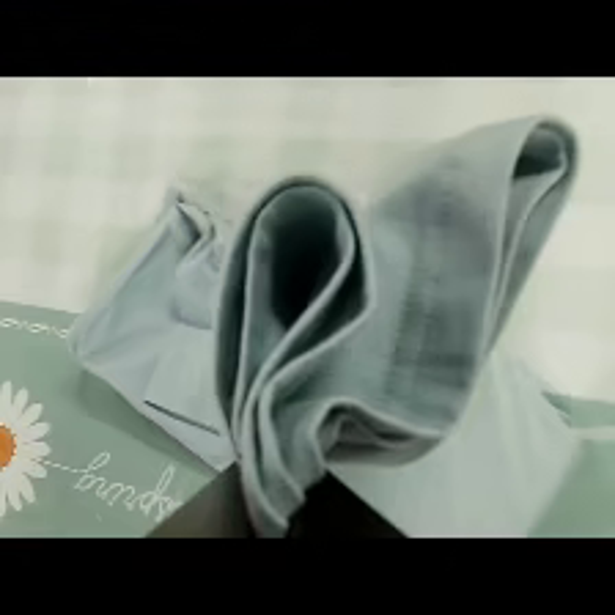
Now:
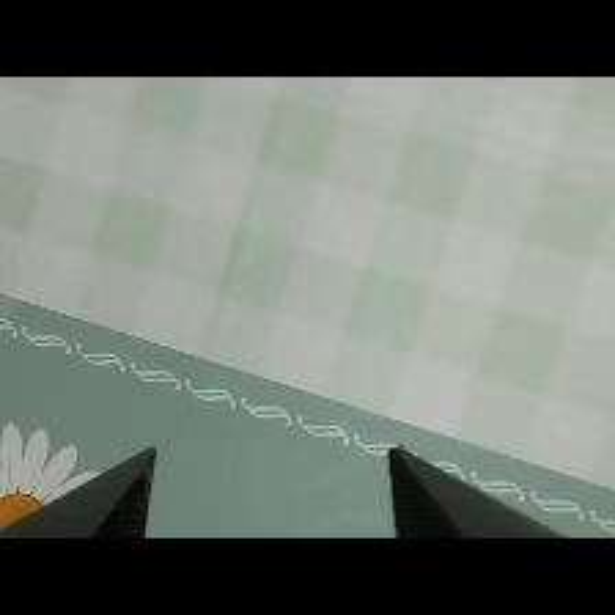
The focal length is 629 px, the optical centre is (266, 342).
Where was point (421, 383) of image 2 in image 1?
out of view
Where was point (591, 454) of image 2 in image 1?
out of view
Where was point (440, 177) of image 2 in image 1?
out of view
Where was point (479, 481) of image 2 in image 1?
out of view
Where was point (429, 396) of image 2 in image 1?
out of view
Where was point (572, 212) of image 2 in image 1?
out of view
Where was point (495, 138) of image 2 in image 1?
out of view
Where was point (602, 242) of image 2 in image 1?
out of view
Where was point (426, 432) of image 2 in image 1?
out of view
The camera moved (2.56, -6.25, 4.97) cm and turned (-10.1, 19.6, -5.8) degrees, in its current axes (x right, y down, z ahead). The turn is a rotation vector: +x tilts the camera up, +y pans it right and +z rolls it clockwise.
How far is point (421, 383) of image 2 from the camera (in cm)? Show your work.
Match in image 1: out of view, so can't triangulate
Estimated depth: about 37.1 cm
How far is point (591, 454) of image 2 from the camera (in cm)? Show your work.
Match in image 1: out of view, so can't triangulate
Estimated depth: about 36.7 cm
